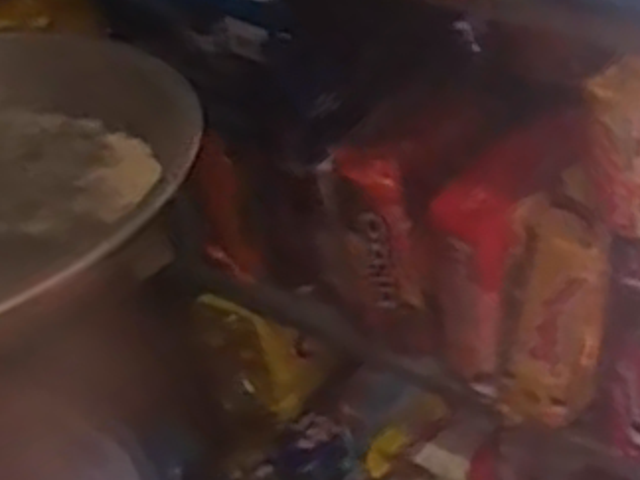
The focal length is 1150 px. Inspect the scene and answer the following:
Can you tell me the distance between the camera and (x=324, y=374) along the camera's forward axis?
3.343ft

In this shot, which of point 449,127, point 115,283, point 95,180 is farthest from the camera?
point 115,283

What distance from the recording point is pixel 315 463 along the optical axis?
97.7cm

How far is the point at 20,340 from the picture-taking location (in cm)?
95.5

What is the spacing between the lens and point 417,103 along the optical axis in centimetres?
84.9

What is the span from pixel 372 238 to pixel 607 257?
0.187 metres

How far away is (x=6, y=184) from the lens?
0.680m

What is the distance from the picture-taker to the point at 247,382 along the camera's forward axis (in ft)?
3.236

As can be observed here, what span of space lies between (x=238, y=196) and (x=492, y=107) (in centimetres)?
24.8

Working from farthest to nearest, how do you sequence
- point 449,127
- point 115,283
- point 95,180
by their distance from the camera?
point 115,283, point 449,127, point 95,180

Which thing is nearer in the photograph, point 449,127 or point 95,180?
point 95,180

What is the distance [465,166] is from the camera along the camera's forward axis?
75.9 centimetres

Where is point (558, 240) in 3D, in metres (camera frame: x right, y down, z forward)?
(0.141, 0.001, 0.674)

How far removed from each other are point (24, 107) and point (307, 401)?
394 millimetres

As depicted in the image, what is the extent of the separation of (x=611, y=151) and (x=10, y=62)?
0.382 meters

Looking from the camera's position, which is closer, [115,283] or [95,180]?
[95,180]

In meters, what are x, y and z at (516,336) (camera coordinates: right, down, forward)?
(0.125, 0.063, 0.732)

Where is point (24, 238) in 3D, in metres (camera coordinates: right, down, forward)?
(-0.152, -0.002, 0.647)

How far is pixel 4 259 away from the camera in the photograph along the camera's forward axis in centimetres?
64.6

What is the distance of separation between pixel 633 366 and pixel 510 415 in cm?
11.4

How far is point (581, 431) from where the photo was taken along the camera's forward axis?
0.740 m

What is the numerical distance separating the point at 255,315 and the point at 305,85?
11.00 inches
